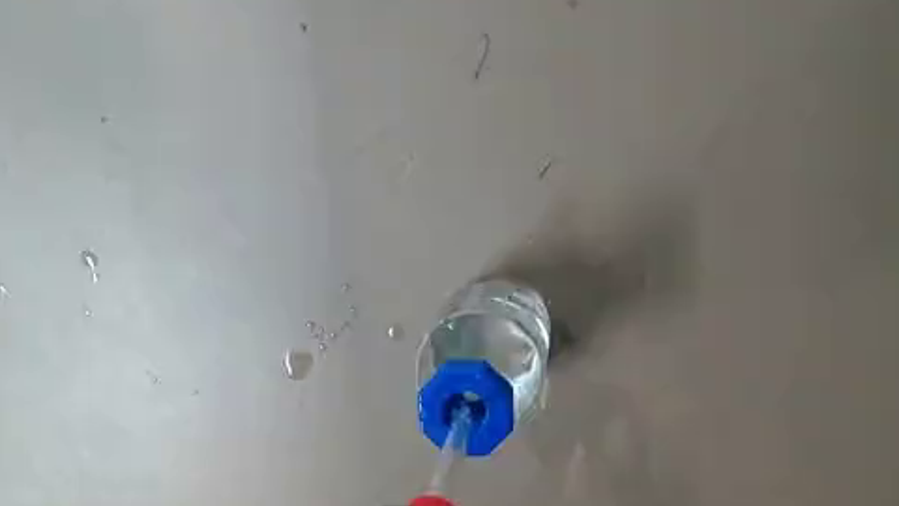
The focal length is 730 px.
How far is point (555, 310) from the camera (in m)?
0.359
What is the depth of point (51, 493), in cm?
42.5
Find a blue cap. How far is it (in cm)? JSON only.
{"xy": [457, 383], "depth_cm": 26.2}
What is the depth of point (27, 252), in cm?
38.9
